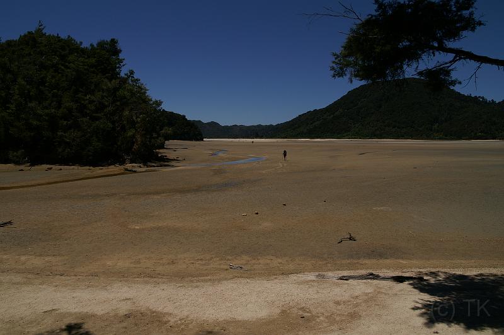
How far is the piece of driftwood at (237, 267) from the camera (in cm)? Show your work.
Edge pixels: (228, 265), (245, 269)
Physical size ~ 38.4 cm
Size in pixels = sqrt((245 - 228)**2 + (269 - 265)**2) = 17 px
Focal length ~ 340 px
Distance from the camera = focal length * physical size / size in pixels = 340 * 38.4 / 17 = 768.0 cm
